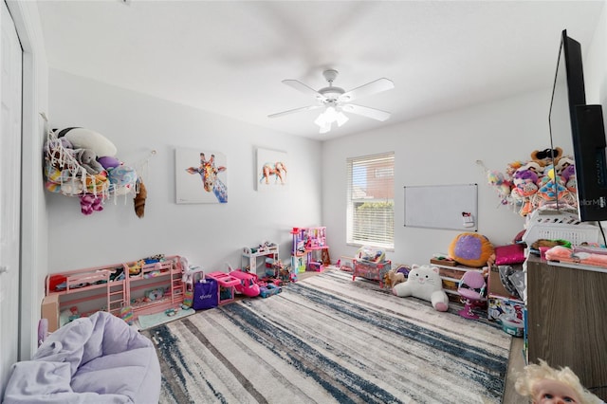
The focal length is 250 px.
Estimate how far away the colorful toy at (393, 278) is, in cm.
330.1
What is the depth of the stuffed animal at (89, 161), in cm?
203.3
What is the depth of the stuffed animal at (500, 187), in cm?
262.9
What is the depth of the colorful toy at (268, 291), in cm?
317.0
